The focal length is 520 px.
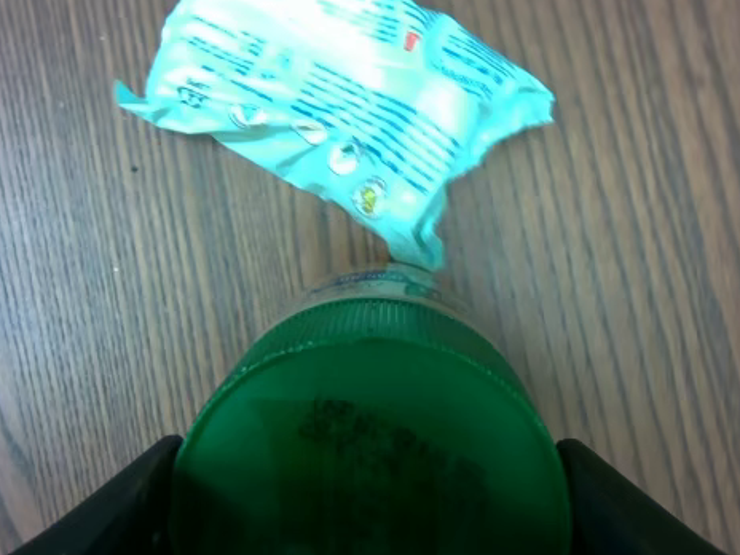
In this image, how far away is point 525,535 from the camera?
75mm

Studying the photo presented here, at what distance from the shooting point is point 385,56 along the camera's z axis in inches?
5.98

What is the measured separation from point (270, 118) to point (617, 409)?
161 mm

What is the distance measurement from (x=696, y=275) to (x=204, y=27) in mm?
189

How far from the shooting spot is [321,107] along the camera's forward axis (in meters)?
0.158

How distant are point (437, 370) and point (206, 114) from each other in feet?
0.403

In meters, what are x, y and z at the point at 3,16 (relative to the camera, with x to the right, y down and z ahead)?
(-0.127, -0.091, 0.182)

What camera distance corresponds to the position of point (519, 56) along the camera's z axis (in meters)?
0.181

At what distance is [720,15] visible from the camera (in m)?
0.179

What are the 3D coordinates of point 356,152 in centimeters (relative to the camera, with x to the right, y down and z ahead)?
(-0.4, -3.8, 15.6)

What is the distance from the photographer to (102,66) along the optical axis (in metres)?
0.183

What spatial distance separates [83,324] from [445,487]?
164 mm

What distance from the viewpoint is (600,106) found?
0.182 m

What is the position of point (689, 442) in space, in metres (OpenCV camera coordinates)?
(0.122, 0.063, 0.192)

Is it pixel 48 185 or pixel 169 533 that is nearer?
pixel 169 533

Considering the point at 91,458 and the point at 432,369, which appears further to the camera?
the point at 91,458

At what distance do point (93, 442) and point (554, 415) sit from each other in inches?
6.76

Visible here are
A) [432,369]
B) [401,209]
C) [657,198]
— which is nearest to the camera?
[432,369]

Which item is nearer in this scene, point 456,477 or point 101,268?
point 456,477

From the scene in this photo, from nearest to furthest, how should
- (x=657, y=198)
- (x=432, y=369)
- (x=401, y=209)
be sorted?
(x=432, y=369), (x=401, y=209), (x=657, y=198)

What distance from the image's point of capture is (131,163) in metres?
0.186

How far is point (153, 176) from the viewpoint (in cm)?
18.6

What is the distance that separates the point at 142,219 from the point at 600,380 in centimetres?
17.8
